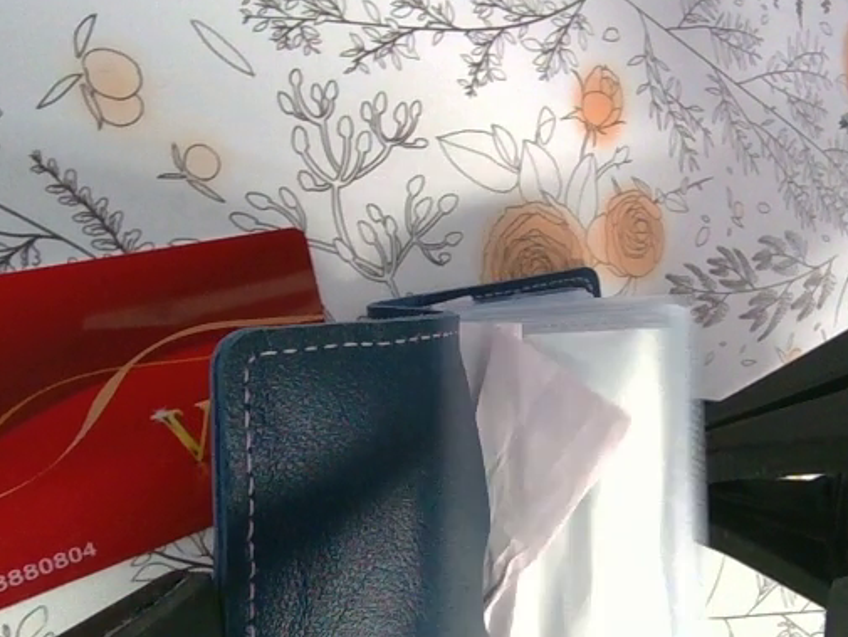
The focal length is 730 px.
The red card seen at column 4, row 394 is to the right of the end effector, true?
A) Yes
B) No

B) No

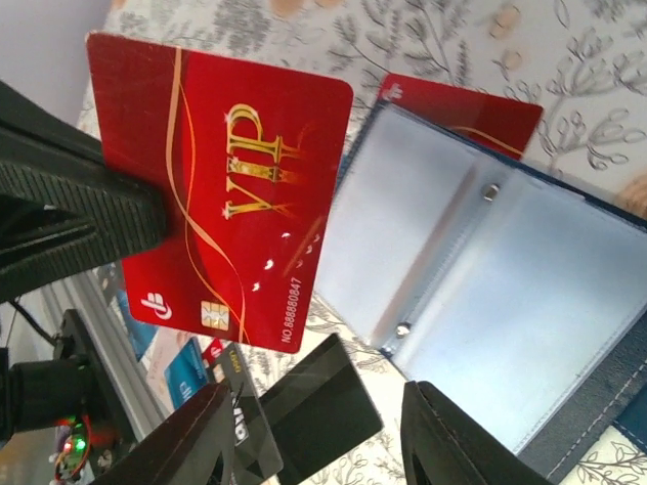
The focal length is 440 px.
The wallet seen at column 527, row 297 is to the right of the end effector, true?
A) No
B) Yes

B) Yes

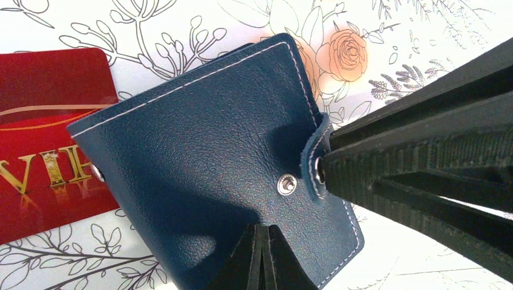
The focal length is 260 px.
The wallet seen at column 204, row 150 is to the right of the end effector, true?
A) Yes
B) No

B) No

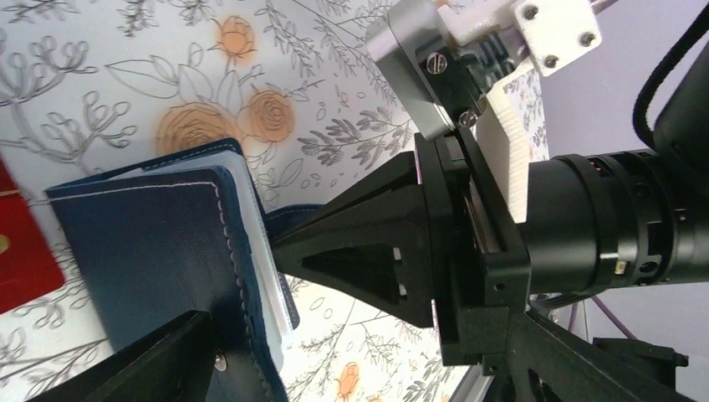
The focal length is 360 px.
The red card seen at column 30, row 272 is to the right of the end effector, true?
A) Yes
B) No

B) No

